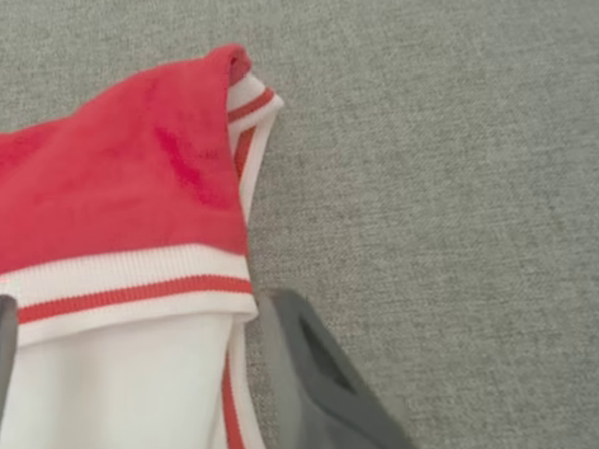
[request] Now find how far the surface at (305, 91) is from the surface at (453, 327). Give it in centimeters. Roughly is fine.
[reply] 8 centimeters.
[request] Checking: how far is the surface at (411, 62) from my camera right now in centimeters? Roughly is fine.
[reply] 20 centimeters.
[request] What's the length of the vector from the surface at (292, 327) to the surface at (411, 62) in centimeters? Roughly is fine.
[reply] 12 centimeters.
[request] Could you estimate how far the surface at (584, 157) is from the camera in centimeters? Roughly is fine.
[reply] 18 centimeters.
